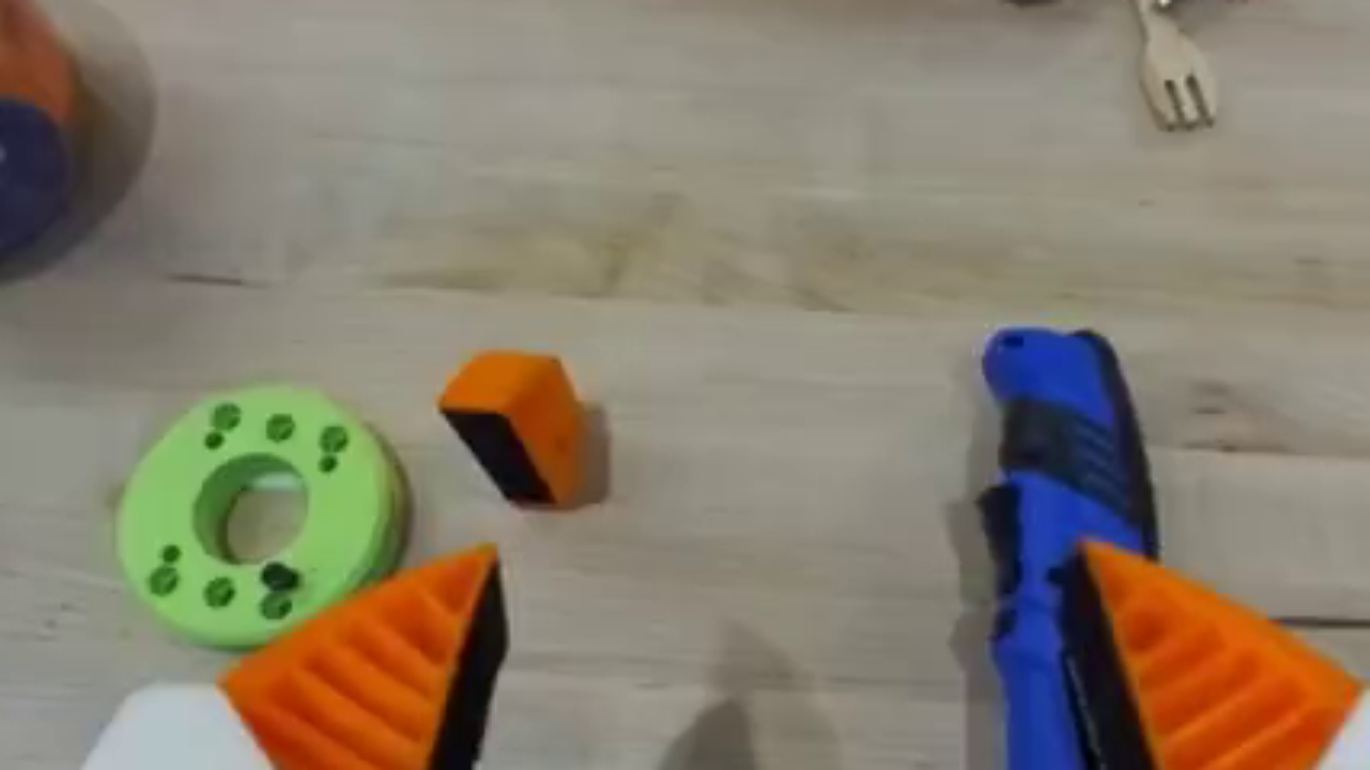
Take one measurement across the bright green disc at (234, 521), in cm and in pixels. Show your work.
Actual size ~ 8.9 cm
Edge pixels: (130, 580), (379, 440)
Size in pixels = sqrt((379 - 130)**2 + (580 - 440)**2) = 286 px
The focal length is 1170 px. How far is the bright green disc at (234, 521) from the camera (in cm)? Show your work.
Depth = focal length * actual size / size in pixels = 1170 * 8.9 / 286 = 36.4 cm
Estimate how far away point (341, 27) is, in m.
0.465
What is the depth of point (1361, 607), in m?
0.383
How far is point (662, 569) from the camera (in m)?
0.392
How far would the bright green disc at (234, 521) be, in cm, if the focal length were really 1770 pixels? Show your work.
Depth = focal length * actual size / size in pixels = 1770 * 8.9 / 286 = 55.1 cm
